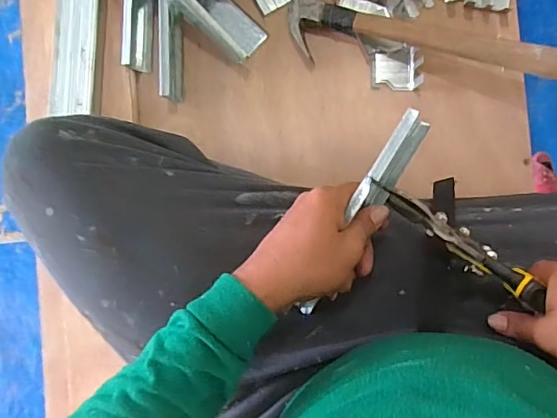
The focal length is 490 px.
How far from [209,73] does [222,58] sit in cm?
2.4

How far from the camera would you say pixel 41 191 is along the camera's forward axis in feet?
1.488

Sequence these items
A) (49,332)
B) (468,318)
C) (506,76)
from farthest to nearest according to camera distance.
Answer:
(49,332) → (506,76) → (468,318)

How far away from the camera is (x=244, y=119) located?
605 mm

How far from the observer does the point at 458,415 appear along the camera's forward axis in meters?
0.263

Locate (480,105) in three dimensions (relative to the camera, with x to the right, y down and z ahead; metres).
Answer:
(0.243, -0.124, 0.563)

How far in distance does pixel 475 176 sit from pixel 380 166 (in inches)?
8.84

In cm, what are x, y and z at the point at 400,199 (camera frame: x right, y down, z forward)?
(10.7, -0.8, 41.7)

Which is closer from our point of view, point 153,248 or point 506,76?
point 153,248

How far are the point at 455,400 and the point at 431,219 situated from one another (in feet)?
0.557

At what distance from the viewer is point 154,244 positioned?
0.440 metres

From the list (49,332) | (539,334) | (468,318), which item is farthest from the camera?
(49,332)

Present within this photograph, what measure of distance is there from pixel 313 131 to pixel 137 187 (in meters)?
0.230

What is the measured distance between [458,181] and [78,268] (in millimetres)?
407

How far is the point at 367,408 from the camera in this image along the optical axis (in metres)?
0.286

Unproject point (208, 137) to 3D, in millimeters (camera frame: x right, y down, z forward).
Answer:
(-83, -88, 618)

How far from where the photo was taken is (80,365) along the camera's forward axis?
0.614 m

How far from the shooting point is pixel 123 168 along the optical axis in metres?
0.457

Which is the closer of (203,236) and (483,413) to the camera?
(483,413)

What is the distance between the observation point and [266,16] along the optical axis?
59.8cm

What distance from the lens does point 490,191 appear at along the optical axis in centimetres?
55.2

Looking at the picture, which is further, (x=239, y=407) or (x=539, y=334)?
(x=239, y=407)

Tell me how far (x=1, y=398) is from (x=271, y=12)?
4.322ft
